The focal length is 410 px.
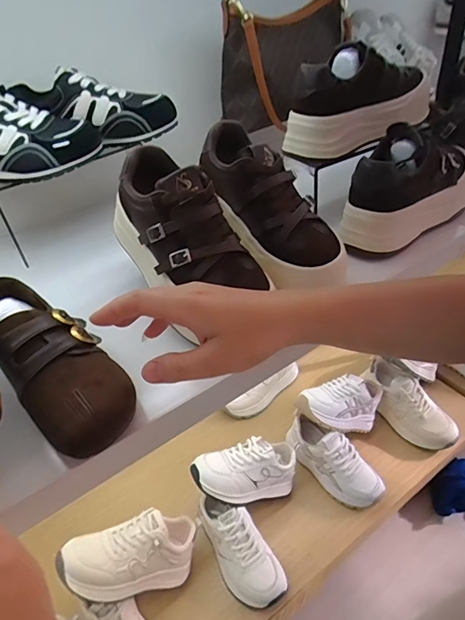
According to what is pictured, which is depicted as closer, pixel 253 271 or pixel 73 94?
pixel 253 271

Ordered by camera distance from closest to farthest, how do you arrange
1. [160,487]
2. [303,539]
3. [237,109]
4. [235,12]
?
[235,12] < [237,109] < [303,539] < [160,487]

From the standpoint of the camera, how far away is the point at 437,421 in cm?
88.1

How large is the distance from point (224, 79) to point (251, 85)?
53 mm

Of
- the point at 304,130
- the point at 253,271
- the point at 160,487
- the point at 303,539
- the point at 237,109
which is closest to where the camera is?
the point at 253,271

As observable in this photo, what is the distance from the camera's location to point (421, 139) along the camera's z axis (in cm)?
50.2

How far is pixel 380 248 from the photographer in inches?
20.15

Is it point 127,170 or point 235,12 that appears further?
point 235,12

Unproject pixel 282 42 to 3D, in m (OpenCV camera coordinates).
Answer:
(0.085, -0.454, 0.699)

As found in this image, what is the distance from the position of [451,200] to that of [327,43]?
1.459ft

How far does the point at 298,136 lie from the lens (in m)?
0.532

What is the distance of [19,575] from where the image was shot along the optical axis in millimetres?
244

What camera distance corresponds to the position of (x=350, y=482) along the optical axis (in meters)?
0.815

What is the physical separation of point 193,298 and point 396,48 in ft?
3.157

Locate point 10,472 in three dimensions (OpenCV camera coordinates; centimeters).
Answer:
(-20.3, 14.9, 37.7)

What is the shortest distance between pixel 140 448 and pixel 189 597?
0.513 meters

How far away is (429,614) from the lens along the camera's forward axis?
0.794m

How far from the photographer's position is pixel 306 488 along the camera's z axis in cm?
87.5

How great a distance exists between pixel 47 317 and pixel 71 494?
16.8 cm

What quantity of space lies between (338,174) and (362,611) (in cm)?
84.5

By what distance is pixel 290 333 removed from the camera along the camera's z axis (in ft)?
0.978

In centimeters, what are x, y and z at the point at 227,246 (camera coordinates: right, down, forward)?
(-0.5, -6.3, 41.0)

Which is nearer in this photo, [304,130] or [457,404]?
[304,130]
